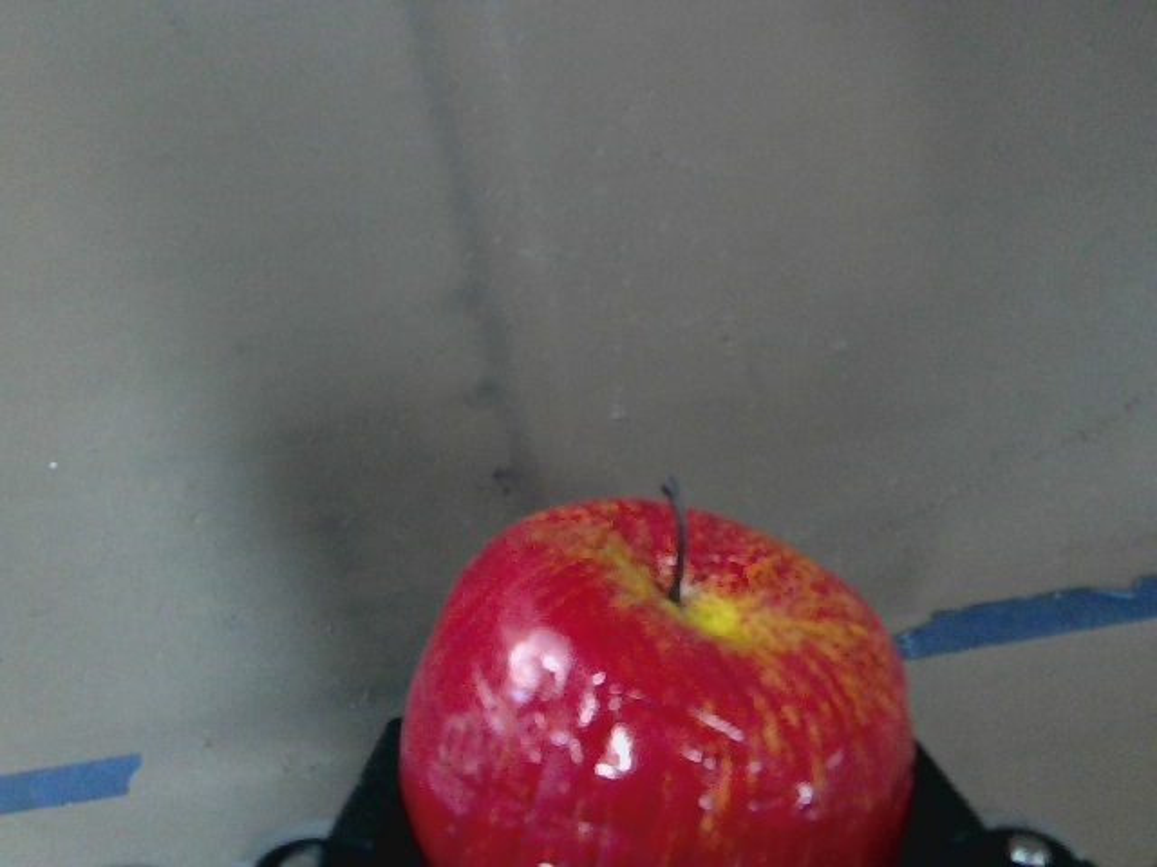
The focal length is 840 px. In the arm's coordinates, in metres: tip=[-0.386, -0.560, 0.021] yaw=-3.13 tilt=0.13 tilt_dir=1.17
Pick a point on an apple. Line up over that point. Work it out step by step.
Apple: pixel (648, 687)
Where the gripper would land: (645, 672)
Offset right in the picture ≈ -0.002 m
Offset up in the picture ≈ 0.035 m
Picture right, in the arm's axes = (cos(yaw), sin(yaw)) = (cos(-3.13), sin(-3.13)) = (-1.000, -0.012)
Picture up, in the arm's axes = (-sin(yaw), cos(yaw)) = (0.012, -1.000)
Move = offset right · picture right + offset up · picture up = -0.002 · (-1.000, -0.012) + 0.035 · (0.012, -1.000) = (0.002, -0.035) m
Target = tip + move = (-0.386, -0.560) + (0.002, -0.035) = (-0.384, -0.595) m
Length of the move = √(0.002² + (-0.035)²) = 0.035 m
Lined up to begin with (within 0.02 m)? 0.035 ≥ 0.02, so no
